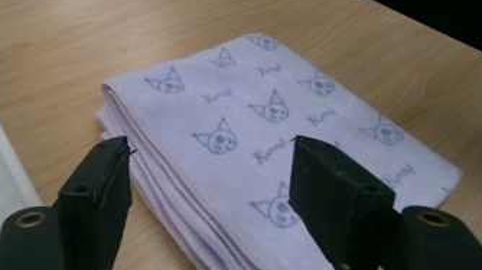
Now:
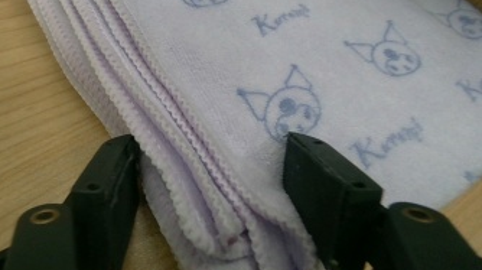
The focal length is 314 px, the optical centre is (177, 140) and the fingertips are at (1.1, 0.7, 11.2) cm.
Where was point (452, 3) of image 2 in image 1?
[376, 120]
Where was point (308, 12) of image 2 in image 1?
[285, 144]
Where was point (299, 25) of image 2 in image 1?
[281, 154]
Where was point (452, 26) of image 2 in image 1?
[377, 137]
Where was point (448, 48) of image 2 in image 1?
[375, 155]
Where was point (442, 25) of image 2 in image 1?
[371, 137]
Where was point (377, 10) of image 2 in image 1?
[328, 135]
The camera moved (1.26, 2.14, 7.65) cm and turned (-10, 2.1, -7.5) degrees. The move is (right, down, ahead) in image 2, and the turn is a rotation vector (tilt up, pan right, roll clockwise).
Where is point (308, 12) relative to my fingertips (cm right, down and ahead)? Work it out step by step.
Match in image 1: (285, 144)
Lens distortion: small
With the camera's turn undone = (285, 144) rotated by (10, -2.1, 7.5) degrees = (275, 103)
Disparity in y = 103 − 12 = 91 px
Pixels from centre = 103 − 140 = -37 px
Depth = (focal length × move down − pixels from centre × move ahead) / disparity = (314 × 2.14 − (-37) × 7.65) / 91 = (671.96 − (-283.05)) / 91 = 955.01 / 91 = 10.5 cm
Right of the camera = (x − centre x) × depth / focal length = (308 − 177) × 10.5 / 314 = 4.4 cm
Down from the camera = (y − centre y) × depth / focal length = (12 − 140) × 10.5 / 314 = -4.3 cm
From the fingertips = (right, down, depth) − fingertips = (4.4, -4.3, 10.5) − (1.1, 0.7, 11.2) = (3.3, -5.0, -0.7) cm
Would the fingertips close on that exact spot? no
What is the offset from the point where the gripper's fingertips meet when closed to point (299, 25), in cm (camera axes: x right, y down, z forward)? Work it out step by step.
Match in image 1: (281, 154)
Lens distortion: small
With the camera's turn undone = (281, 154) rotated by (10, -2.1, 7.5) degrees = (270, 112)
Disparity in y = 112 − 25 = 87 px
Pixels from centre = 112 − 140 = -28 px
Depth = (focal length × move down − pixels from centre × move ahead) / disparity = (314 × 2.14 − (-28) × 7.65) / 87 = (671.96 − (-214.2)) / 87 = 886.16 / 87 = 10.2 cm
Right of the camera = (x − centre x) × depth / focal length = (299 − 177) × 10.2 / 314 = 4.0 cm
Down from the camera = (y − centre y) × depth / focal length = (25 − 140) × 10.2 / 314 = -3.7 cm
From the fingertips = (right, down, depth) − fingertips = (4.0, -3.7, 10.2) − (1.1, 0.7, 11.2) = (2.9, -4.4, -1.0) cm
Would the fingertips close on that exact spot? no
